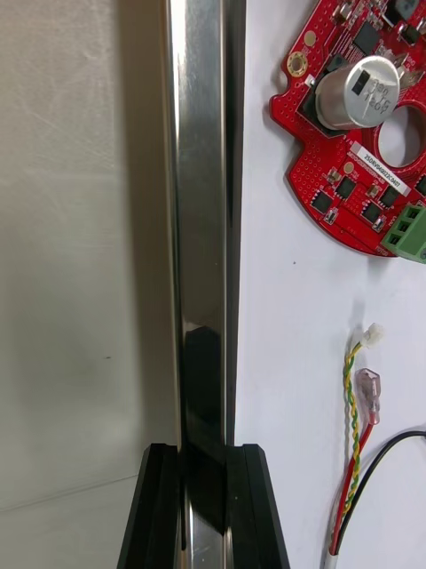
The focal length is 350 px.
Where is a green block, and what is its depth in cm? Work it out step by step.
Location: (408, 236)
Edge pixels: (403, 211), (403, 257)
Size in the image = 257 - 211 = 46 px
Real size ≈ 1.7 cm
Distance = focal length · real size / size in the image = 350 · 1.7 / 46 = 12.9 cm
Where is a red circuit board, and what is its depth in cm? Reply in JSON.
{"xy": [312, 171], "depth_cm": 11.1}
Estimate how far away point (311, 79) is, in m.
0.104
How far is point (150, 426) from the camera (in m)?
0.114
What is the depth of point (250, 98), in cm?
10.2
